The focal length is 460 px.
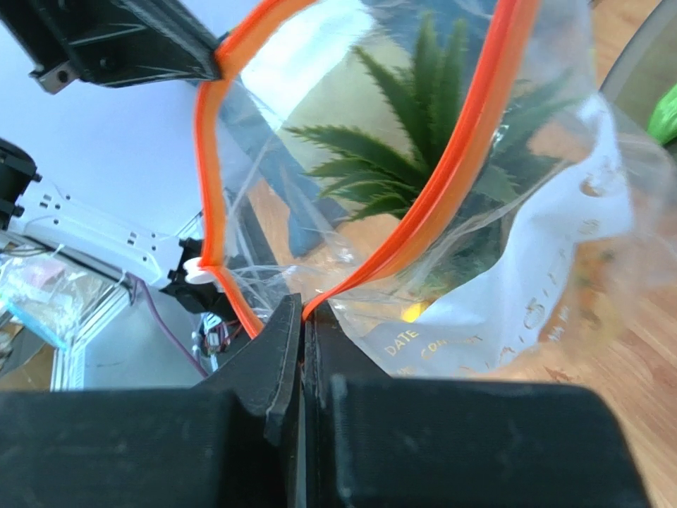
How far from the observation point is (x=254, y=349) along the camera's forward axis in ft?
0.320

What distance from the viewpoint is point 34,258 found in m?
1.013

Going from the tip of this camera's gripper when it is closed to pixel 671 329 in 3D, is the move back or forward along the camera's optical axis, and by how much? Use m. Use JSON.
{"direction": "forward", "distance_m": 0.236}

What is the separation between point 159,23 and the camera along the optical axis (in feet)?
0.597

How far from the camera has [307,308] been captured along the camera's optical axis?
129mm

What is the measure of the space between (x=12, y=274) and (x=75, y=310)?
0.179 m

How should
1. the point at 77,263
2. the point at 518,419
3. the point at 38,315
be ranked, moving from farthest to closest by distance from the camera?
1. the point at 38,315
2. the point at 77,263
3. the point at 518,419

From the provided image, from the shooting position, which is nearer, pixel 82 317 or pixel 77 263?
pixel 77 263

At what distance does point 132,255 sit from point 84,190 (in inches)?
14.11

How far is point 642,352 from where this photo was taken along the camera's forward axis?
388mm

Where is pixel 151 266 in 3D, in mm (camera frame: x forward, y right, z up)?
(567, -240, -16)

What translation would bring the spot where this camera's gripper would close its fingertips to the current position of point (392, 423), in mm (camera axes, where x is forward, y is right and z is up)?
(-116, 17, 5)

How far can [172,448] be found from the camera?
0.031m

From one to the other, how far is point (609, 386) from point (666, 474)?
0.068 m

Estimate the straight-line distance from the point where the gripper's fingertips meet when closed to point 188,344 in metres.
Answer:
0.658

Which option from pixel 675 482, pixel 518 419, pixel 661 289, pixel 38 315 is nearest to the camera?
pixel 518 419

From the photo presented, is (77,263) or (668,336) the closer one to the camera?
(668,336)

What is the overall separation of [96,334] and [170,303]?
0.854 feet

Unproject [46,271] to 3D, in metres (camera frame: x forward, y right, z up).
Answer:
(1.018, -0.692, -0.041)

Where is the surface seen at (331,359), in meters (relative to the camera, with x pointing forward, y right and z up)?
(0.092, -0.002, -0.021)

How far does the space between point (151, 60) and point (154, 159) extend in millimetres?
687

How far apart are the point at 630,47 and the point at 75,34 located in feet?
1.869

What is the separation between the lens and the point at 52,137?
28.62 inches

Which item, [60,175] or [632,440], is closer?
[632,440]

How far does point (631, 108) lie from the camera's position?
49.4 centimetres

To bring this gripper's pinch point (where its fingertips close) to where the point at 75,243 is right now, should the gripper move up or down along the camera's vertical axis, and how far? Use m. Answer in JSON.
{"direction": "up", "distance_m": 0.030}

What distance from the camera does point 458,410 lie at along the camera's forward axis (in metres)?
0.034
